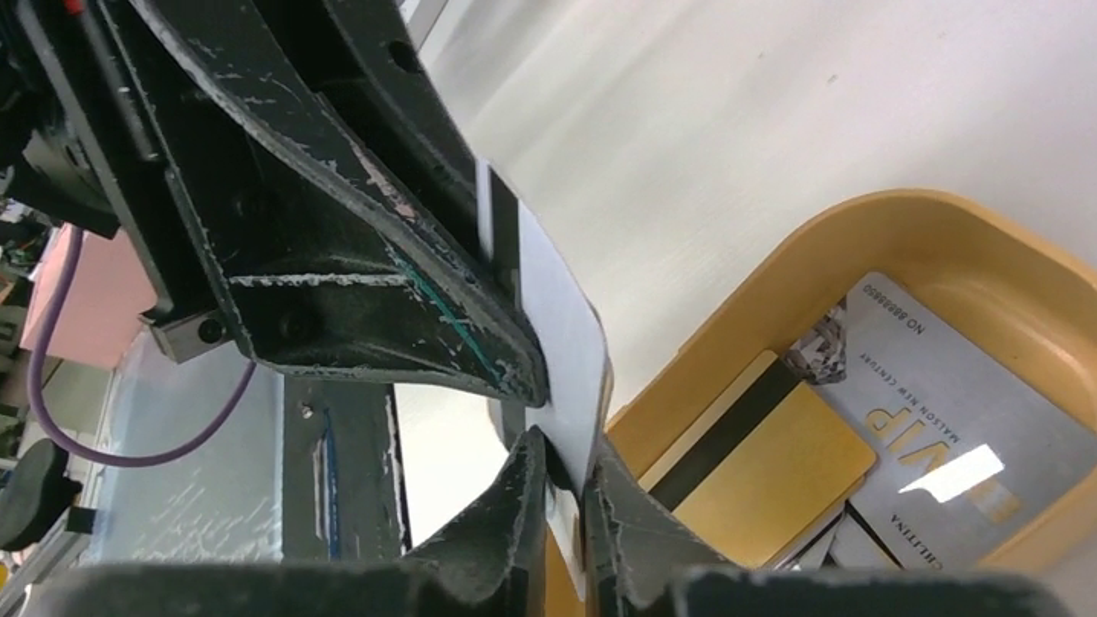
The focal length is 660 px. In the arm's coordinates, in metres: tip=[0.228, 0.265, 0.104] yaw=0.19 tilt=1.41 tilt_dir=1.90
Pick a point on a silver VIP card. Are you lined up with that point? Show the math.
Silver VIP card: at (984, 451)
Where the gripper would land, going straight down: (740, 517)
Error right in the image ≈ 0.070 m
Error up in the image ≈ 0.006 m
Image right, in the arm's axes = (cos(yaw), sin(yaw)) = (cos(0.19), sin(0.19)) = (0.982, 0.189)
Image up, in the arm's axes = (-sin(yaw), cos(yaw)) = (-0.189, 0.982)
Move = error right × image right + error up × image up = 0.070 × (0.982, 0.189) + 0.006 × (-0.189, 0.982) = (0.068, 0.019) m
Target = tip + move = (0.228, 0.265) + (0.068, 0.019) = (0.296, 0.284) m
Length of the move = √(0.068² + 0.019²) = 0.071 m
Lined up (within 0.02 m)? 0.071 ≥ 0.02, so no
